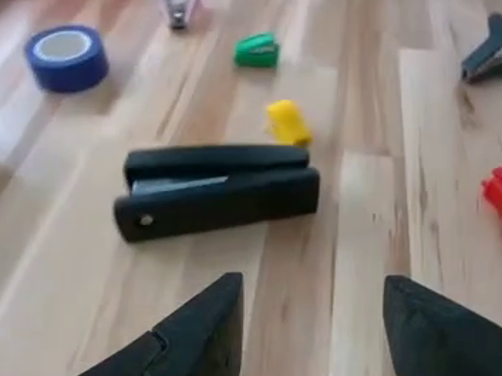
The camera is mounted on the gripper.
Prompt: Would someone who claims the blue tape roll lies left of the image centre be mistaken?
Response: No

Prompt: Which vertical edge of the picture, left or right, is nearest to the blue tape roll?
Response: Left

